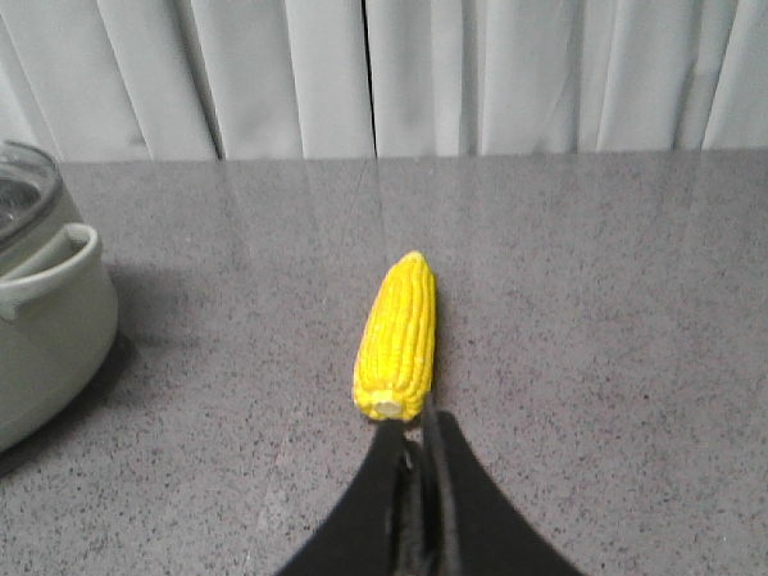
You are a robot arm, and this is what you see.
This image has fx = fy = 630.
Input: Which half of the picture (right or left) would you mask so that the part of the pot at pixel column 58, row 298 stays visible?
1: left
2: right
Output: 2
Input: Suppose a sheet of paper hides the photo's right half. Would most of the pot at pixel column 58, row 298 be hidden?
1: yes
2: no
Output: 2
